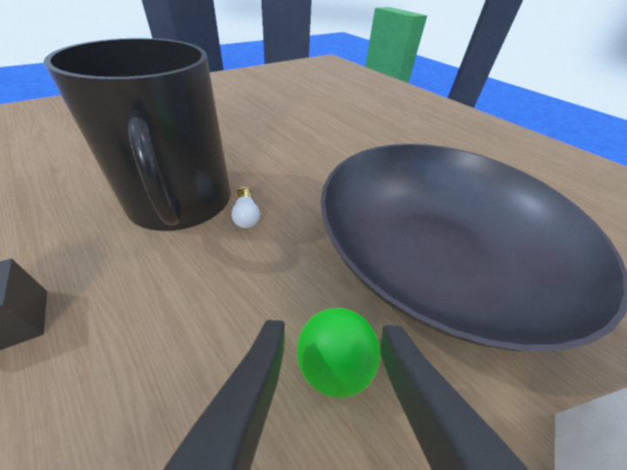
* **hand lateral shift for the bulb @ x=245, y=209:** 6.3cm left
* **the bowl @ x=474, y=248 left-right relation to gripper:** right
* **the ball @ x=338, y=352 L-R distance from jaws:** 0.3cm right
